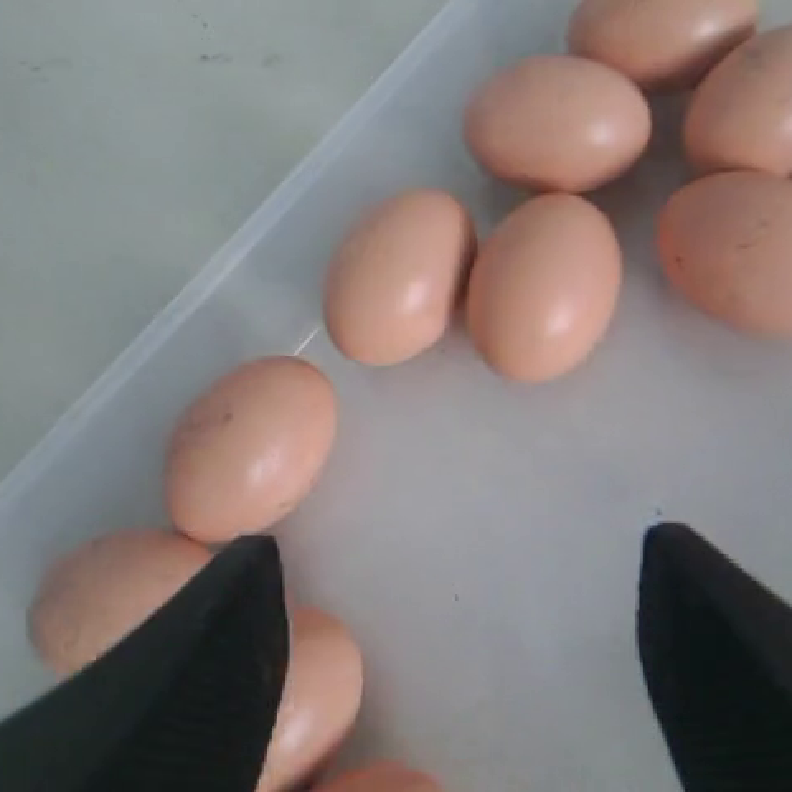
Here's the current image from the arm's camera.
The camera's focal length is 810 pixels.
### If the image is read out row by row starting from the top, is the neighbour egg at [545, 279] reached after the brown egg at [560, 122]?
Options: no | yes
yes

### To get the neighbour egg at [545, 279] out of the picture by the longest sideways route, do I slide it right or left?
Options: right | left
left

